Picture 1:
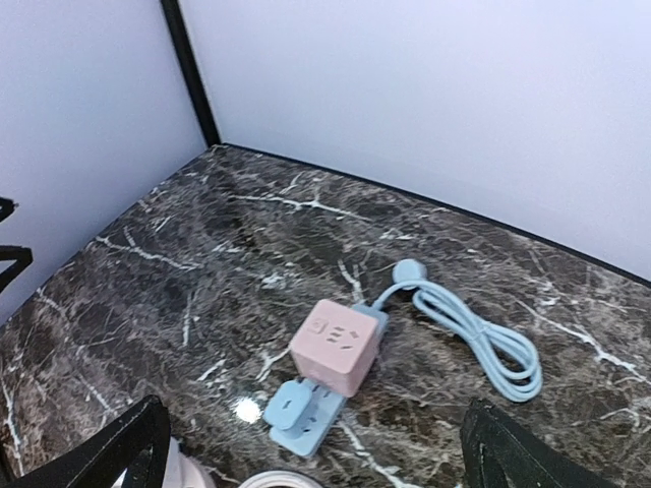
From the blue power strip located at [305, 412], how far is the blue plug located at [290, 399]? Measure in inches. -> 0.7
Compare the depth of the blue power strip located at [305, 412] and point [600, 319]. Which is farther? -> point [600, 319]
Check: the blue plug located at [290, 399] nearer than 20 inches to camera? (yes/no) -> yes
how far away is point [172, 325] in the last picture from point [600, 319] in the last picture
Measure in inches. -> 22.0
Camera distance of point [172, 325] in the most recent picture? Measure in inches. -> 16.9
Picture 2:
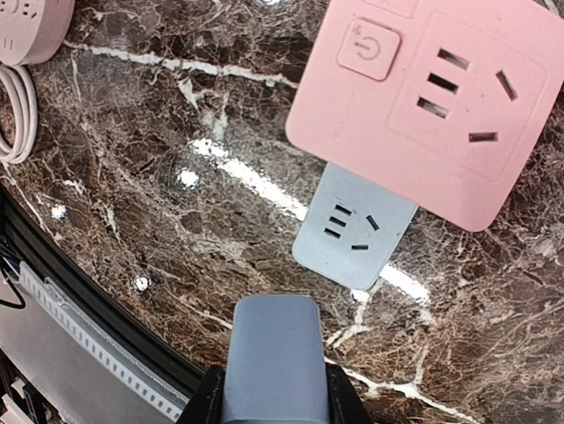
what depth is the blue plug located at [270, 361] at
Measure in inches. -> 3.2
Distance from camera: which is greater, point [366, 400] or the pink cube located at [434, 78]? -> point [366, 400]
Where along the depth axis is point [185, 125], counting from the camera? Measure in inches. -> 7.6
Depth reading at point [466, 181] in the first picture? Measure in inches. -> 19.4
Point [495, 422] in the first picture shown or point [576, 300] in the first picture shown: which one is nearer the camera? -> point [495, 422] in the first picture shown
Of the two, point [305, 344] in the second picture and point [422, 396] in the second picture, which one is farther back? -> point [422, 396] in the second picture
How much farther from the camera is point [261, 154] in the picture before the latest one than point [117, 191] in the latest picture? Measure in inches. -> 20.3
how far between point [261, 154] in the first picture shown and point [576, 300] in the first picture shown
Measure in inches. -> 25.8
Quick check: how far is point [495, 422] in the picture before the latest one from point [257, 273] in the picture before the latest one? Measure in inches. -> 16.5
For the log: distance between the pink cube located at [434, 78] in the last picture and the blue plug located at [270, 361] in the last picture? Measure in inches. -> 3.1
